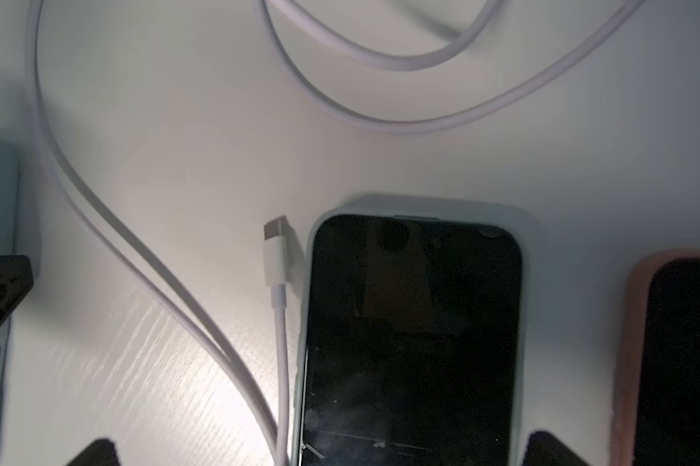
1. Looking down from my wrist, is the phone @ (405,440) off to my left? True or false?
false
2. How far is it, along the gripper's heading, from the fingertips to the phone @ (405,440) in meters?
0.035
